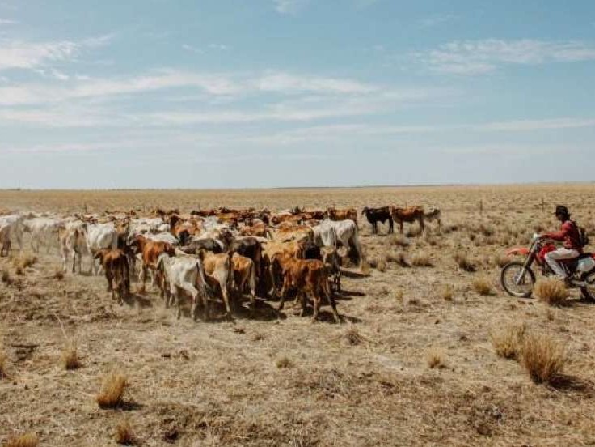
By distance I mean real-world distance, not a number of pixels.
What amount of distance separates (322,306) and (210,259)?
2.92 metres

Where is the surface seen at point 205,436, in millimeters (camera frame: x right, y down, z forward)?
(-1101, 2547, 6117)

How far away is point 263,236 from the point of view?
689 inches

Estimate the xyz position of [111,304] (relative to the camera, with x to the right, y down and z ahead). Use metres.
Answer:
(-4.50, 1.97, 12.31)

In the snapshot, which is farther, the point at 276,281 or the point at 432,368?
the point at 276,281

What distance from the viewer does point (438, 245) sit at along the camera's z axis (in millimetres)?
22942

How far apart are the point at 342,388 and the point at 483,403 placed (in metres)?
1.93

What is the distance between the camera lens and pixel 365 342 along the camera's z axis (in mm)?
9441

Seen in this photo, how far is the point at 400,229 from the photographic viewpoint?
94.5ft

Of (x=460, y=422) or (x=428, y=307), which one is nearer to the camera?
(x=460, y=422)

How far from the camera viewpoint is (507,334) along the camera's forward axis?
28.4 feet

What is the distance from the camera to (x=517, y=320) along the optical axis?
1060 cm

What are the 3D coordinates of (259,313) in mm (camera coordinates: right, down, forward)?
(-860, 2063, 11661)

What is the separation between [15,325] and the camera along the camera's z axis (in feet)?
34.6

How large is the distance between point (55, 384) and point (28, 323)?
3.87 meters

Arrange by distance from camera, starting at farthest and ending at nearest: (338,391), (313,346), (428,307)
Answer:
(428,307)
(313,346)
(338,391)

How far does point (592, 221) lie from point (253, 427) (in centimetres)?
3083

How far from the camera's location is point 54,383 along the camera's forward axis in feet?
24.7

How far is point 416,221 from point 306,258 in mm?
24831

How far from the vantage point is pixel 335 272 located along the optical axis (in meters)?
14.0

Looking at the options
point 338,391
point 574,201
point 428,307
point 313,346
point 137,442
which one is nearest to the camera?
point 137,442

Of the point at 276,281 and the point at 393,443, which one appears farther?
the point at 276,281

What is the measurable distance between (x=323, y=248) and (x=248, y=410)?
967 cm
